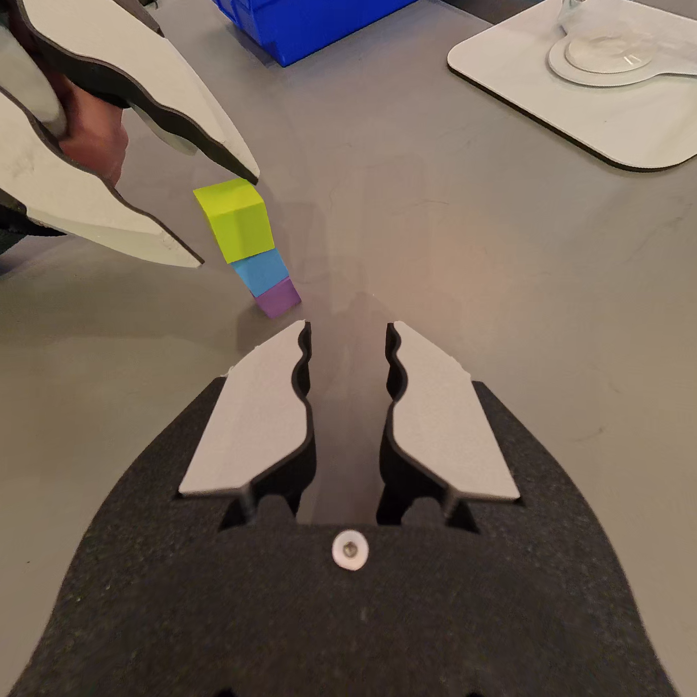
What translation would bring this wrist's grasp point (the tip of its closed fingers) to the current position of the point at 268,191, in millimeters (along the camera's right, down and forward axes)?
(-69, -123, 106)

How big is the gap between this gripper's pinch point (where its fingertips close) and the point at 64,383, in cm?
20.9

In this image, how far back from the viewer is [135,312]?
0.218m

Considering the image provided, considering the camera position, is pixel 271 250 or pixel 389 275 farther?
pixel 389 275

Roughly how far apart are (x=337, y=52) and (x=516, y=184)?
27.5 cm

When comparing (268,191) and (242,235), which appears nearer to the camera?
(242,235)

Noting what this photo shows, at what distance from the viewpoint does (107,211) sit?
0.111 meters

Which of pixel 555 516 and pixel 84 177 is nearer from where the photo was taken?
pixel 555 516

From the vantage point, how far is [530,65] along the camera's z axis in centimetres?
25.4

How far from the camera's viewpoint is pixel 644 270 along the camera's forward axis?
0.551 ft

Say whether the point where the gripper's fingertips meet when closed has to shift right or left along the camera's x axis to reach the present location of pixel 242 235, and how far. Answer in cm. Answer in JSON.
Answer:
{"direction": "left", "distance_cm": 5.0}

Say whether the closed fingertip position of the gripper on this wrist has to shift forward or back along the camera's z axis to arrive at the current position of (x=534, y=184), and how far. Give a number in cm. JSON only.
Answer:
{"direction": "forward", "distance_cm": 6.3}

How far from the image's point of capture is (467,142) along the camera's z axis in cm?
23.5

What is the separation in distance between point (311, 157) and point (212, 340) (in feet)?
0.607

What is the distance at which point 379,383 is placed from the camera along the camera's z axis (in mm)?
167

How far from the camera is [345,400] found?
0.166 meters

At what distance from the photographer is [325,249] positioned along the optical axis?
0.701 feet

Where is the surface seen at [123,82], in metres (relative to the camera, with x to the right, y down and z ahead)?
(-0.088, -0.104, 0.114)

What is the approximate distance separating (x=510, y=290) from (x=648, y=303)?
69 mm

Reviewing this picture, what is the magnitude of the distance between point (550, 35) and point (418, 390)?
384mm

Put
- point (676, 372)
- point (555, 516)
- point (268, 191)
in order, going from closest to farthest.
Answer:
point (555, 516) → point (676, 372) → point (268, 191)

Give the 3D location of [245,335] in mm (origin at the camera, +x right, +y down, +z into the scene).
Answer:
(-69, -9, 195)

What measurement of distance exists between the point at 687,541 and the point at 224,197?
0.800ft

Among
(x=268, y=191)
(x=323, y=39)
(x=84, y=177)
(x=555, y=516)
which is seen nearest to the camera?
(x=555, y=516)

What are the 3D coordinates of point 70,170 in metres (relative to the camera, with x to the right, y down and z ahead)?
(-0.101, -0.065, 0.106)

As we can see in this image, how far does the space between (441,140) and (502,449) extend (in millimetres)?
261

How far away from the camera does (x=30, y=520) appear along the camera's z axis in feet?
0.547
